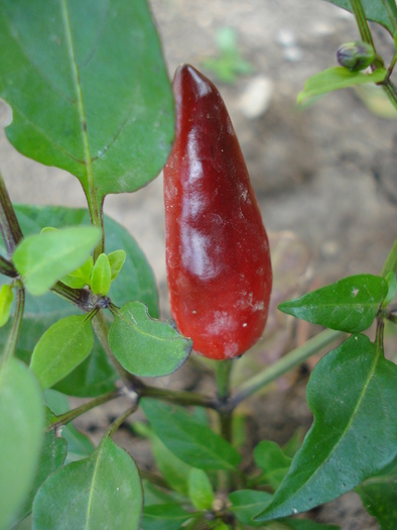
Quick check: width of the small pebble at (x=256, y=97) in centimeters? Reply in plain English. Approximately 1.1 cm.
In the real world, how wide is the unripe pepper at (x=213, y=226) in centimeters? Reply in plain English. Something like 1.8 cm.
What's the overall length of the unripe pepper at (x=213, y=226) in centimeters? Reply in plain English. around 5.5 cm
Say how far the small green bud at (x=101, y=276) is from the small pebble at (x=256, y=97). Answer in centimeters. Reply in plain English. Around 19.2 cm, point to point.
Find the distance between the small pebble at (x=256, y=97) and the camera. Answer in centimeters. Reply in plain English. The depth is 32.7 cm.
